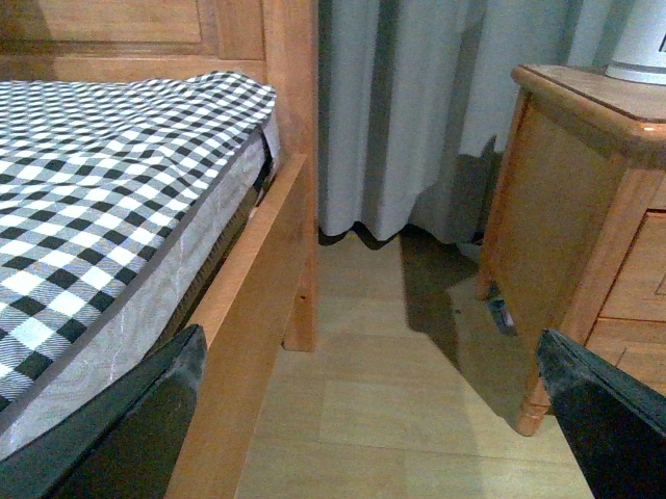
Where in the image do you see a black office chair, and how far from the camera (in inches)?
I can't find the black office chair in this picture.

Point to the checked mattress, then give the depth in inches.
<105, 156>, 11.7 inches

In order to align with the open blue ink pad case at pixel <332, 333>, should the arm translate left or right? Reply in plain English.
I don't see any open blue ink pad case in this image.

